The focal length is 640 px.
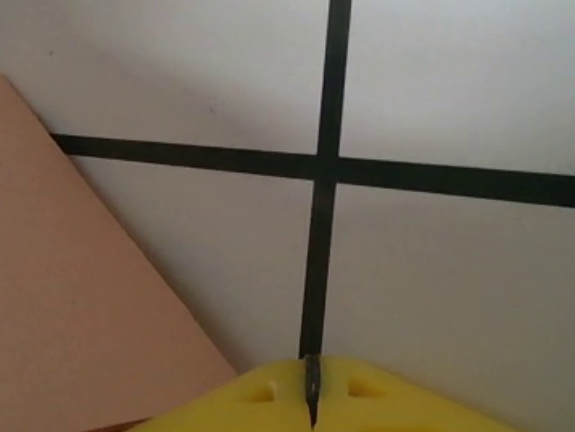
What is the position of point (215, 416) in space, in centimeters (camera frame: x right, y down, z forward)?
(-0.8, 2.3, 7.5)

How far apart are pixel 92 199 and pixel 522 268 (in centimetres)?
7.9

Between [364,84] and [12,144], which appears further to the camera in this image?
[12,144]

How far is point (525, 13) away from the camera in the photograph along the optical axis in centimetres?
7.9

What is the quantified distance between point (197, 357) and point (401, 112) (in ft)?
0.163

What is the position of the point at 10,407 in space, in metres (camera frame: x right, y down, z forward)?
(-0.032, 0.022, 0.075)

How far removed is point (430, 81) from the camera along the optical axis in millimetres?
87

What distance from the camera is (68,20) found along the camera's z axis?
13.1cm

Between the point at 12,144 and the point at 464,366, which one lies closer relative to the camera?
the point at 464,366

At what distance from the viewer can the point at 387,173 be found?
9.1cm

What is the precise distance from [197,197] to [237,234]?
0.011 meters

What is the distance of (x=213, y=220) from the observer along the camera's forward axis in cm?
10.9

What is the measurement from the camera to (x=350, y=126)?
0.094 m

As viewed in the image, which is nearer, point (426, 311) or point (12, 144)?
point (426, 311)

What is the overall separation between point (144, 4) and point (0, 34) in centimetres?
4.7

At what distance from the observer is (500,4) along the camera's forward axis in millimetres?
81

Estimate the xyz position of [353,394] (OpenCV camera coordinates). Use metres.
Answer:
(0.008, 0.022, 0.082)

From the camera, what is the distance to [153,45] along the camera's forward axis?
0.117 meters

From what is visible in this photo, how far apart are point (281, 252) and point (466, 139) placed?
3.4 centimetres

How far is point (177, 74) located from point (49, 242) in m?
0.036

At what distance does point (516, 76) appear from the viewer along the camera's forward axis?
0.264 feet
